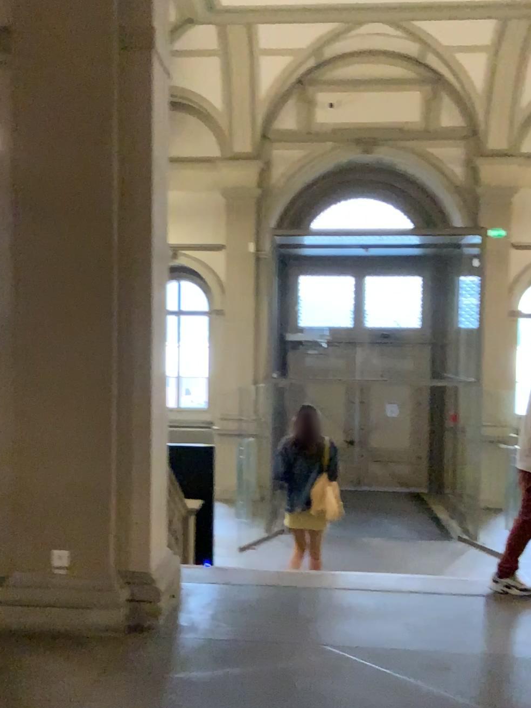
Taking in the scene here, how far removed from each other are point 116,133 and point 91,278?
0.78m

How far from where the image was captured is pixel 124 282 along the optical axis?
459 cm

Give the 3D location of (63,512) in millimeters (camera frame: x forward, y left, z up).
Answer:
(4546, 1080, -848)

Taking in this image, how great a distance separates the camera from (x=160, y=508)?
486 cm

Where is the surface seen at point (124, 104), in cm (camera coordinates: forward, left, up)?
(460, 75, 132)

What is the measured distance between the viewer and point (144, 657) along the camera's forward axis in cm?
408

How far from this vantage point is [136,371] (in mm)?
4655

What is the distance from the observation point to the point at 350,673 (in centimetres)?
394

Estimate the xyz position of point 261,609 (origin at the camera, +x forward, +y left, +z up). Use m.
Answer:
(4.83, 0.02, -1.45)

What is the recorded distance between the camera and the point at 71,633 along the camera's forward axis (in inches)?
172

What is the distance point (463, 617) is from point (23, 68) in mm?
3791

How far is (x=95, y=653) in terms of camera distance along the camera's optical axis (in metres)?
4.13

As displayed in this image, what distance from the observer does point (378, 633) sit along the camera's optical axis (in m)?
4.48

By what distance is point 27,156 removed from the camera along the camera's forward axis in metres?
4.53
